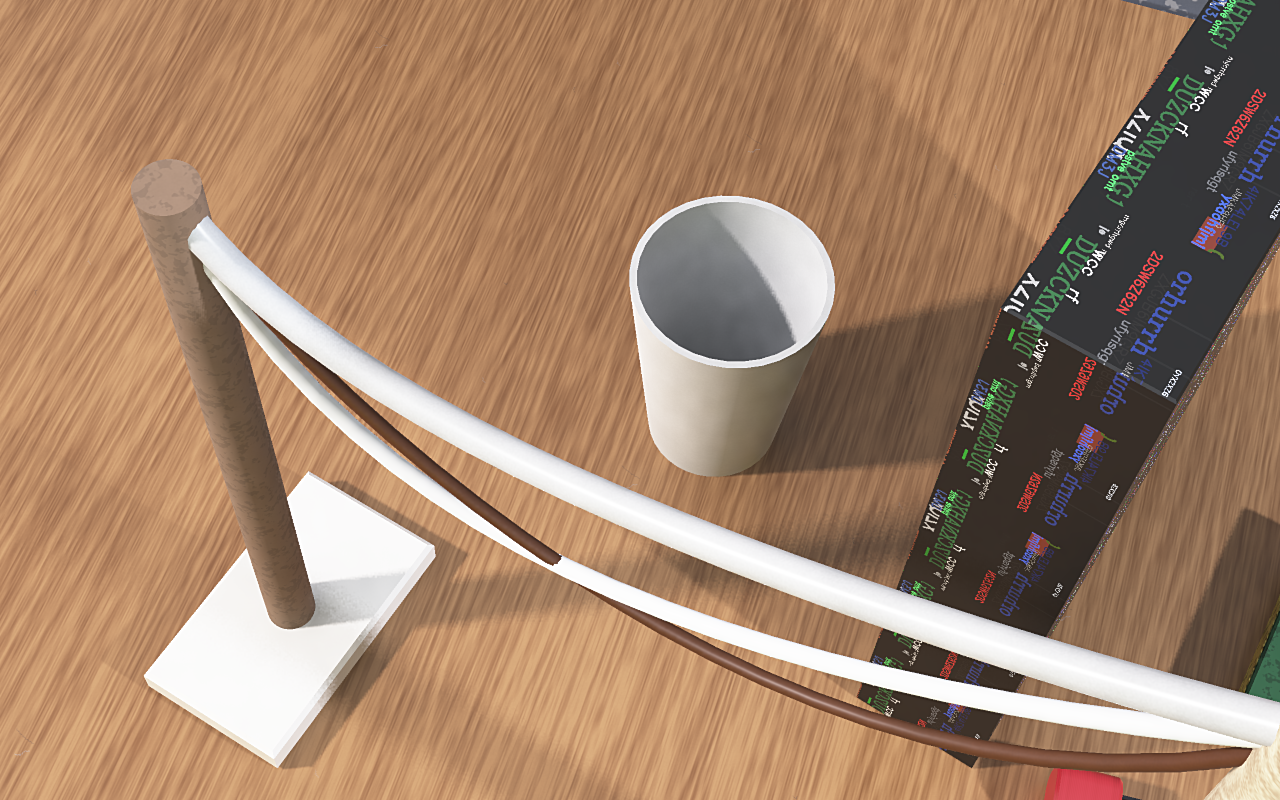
which of the box at [1099, 355] and the cup at [725, 310] does the camera see from farther away Answer: The cup sits farther back.
the depth at pixel [1189, 5]? Answer: Looks like 39.8 inches.
Depth of pixel [1235, 330] from the viewer? Answer: Pixel [1235, 330] sits about 35.3 inches away.
Estimate the distance between the camera and pixel [1017, 464]. Answer: Pixel [1017, 464] sits about 23.4 inches away.
Please report the distance between the lens and pixel [248, 718]. Answer: 30.3 inches.
Where along the depth axis is pixel [1269, 653], counting from the camera? Answer: Somewhere near 31.1 inches.
